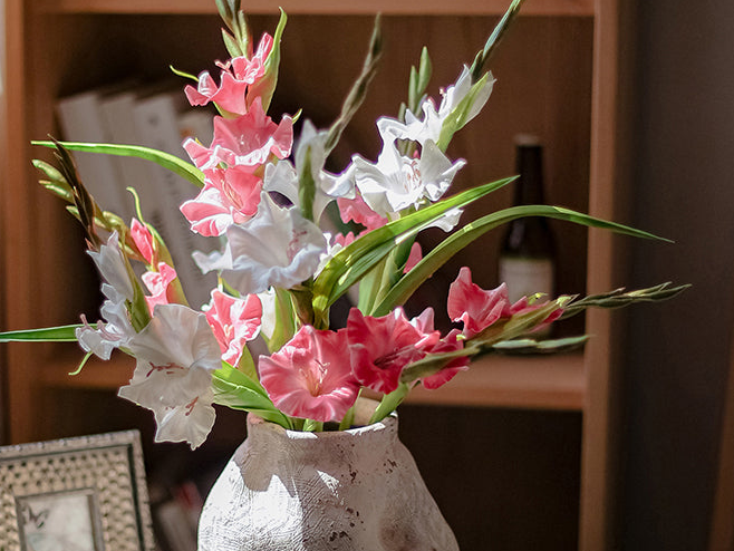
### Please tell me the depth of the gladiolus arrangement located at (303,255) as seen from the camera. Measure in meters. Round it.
1.31 m

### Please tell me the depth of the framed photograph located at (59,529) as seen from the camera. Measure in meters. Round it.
1.66 m

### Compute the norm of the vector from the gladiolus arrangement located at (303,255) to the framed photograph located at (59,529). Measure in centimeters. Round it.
48 cm

